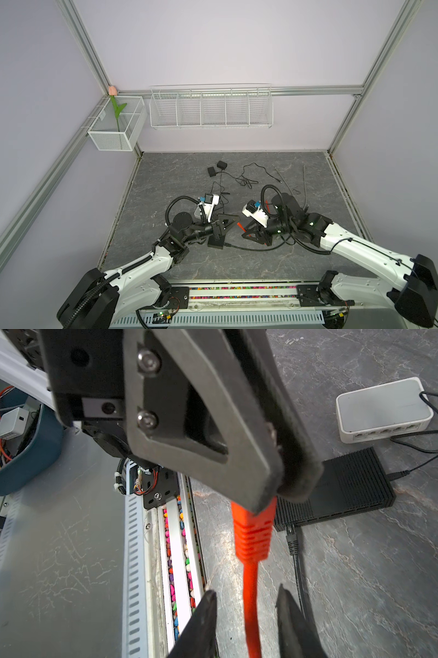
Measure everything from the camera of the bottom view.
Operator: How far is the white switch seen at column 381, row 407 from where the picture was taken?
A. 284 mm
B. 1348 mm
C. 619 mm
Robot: A
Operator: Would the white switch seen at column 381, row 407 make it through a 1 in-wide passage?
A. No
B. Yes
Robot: A
